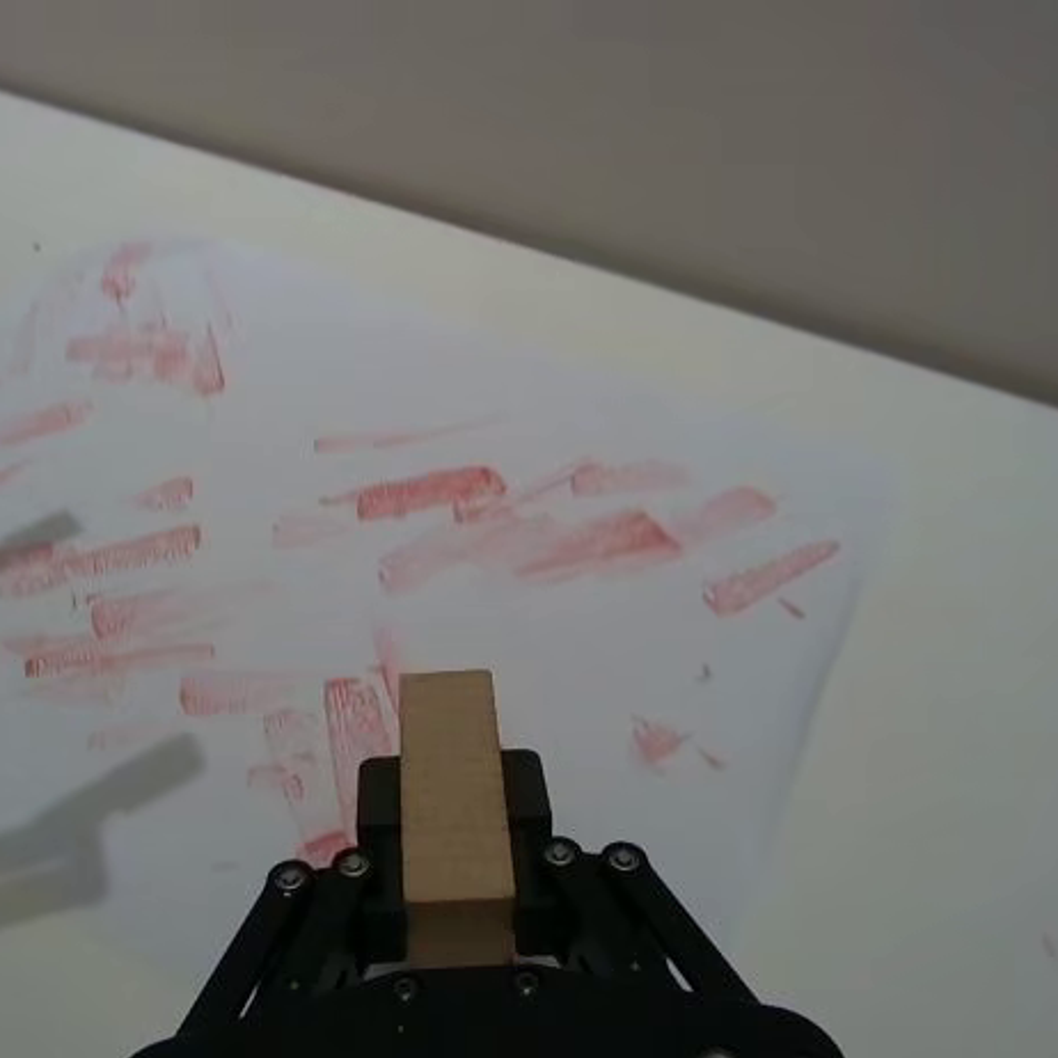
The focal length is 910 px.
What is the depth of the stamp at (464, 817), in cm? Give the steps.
True span ≈ 1.8 cm
Endpoints: (402, 821), (507, 815)
Span in pixels = √((507 - 402)² + (821 - 815)²) = 105 px
Depth = focal length × true span / span in pixels = 910 × 1.8 / 105 = 15.6 cm
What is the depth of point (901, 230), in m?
0.260
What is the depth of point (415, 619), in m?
0.228
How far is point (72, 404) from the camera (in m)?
0.284
